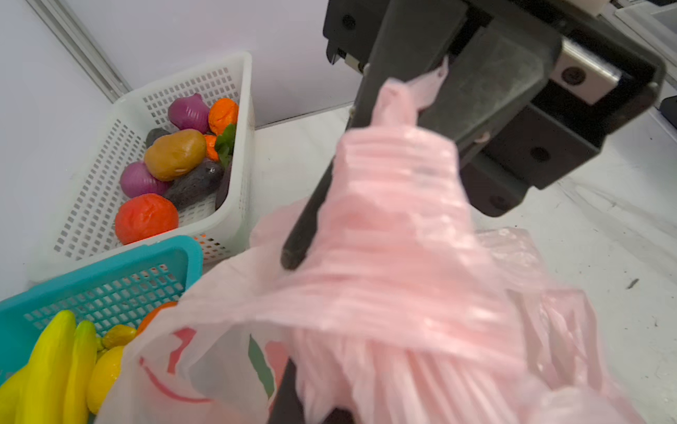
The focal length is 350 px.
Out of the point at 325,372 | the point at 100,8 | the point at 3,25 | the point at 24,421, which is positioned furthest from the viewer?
the point at 100,8

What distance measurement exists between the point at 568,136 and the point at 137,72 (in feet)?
2.163

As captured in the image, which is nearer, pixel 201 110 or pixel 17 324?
pixel 17 324

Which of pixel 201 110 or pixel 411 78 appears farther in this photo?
pixel 201 110

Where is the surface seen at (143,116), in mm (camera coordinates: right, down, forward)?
(-349, -160, 592)

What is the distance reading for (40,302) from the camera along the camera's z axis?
34.7 centimetres

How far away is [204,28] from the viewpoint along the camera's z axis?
524 millimetres

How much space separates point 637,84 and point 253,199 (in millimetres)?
448

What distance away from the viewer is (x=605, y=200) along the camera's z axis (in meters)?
0.364

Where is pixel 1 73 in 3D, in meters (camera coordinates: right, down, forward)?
(-0.440, -0.168, 0.412)

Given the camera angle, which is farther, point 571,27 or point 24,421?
point 24,421

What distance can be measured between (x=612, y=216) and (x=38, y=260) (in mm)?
602

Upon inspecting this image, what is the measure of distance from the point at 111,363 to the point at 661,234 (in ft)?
1.695

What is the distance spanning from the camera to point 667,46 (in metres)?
0.450

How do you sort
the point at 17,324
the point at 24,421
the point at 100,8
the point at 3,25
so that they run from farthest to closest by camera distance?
the point at 100,8, the point at 3,25, the point at 17,324, the point at 24,421

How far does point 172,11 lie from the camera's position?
500mm

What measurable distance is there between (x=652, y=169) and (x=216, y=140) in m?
0.529

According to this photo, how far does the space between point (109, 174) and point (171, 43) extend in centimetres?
22.1

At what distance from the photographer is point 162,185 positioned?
0.501 meters

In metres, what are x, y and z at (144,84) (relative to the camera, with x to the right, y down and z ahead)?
(-0.350, -0.215, 0.591)

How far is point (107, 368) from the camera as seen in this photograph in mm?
338

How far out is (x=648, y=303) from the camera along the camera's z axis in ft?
1.014

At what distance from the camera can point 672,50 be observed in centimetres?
44.4
